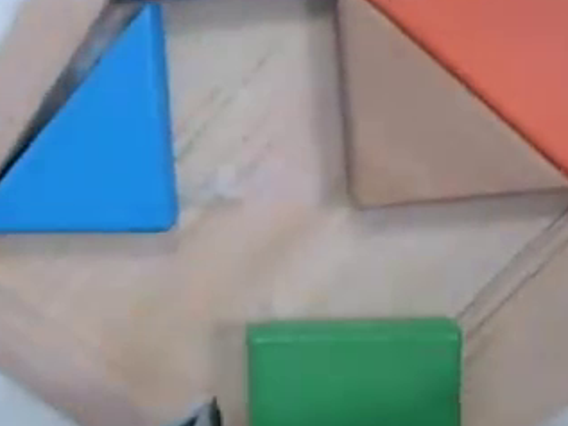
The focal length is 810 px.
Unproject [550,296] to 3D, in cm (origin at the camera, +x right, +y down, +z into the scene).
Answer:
(4.3, 1.4, 13.3)

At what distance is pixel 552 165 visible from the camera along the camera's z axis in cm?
12.1

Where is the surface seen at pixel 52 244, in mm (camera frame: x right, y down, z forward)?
(-37, 5, 129)

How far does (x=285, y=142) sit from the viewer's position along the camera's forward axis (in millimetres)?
124

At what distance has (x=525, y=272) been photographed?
13.2cm

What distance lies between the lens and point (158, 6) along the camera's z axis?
0.117 meters

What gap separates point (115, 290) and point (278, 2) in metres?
0.052

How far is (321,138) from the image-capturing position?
12.4 centimetres

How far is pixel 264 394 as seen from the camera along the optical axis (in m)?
0.131

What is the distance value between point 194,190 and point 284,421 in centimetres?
4.1

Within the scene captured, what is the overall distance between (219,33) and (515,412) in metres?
0.080

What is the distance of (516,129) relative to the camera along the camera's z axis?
4.71 inches

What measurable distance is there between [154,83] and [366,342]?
0.169ft

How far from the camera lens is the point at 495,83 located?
117mm

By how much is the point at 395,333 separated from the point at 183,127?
4.6 cm

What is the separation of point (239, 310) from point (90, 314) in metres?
0.025

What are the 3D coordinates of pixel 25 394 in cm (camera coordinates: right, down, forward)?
(-4.4, 3.1, 13.5)

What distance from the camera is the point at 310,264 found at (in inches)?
5.15
